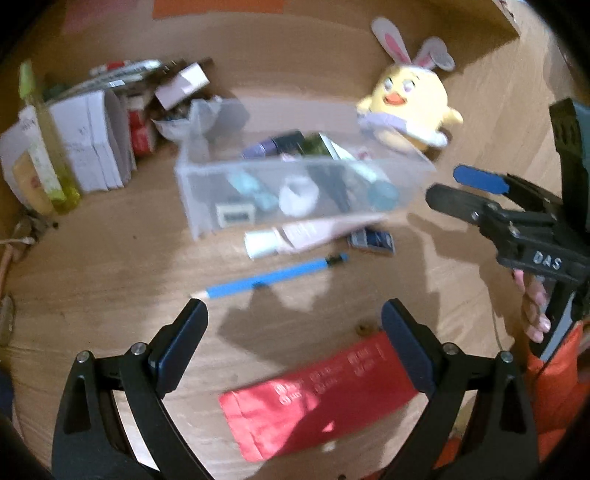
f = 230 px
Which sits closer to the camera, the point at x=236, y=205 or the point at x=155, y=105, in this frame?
The point at x=236, y=205

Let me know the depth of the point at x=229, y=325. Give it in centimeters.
15.3 centimetres

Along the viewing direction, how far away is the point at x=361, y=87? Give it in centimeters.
37.9 centimetres

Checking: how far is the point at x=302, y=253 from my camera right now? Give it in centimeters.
20.5 centimetres

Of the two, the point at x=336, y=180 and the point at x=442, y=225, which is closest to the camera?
The point at x=336, y=180

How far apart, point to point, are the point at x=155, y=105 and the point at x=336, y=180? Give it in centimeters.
27.5 centimetres

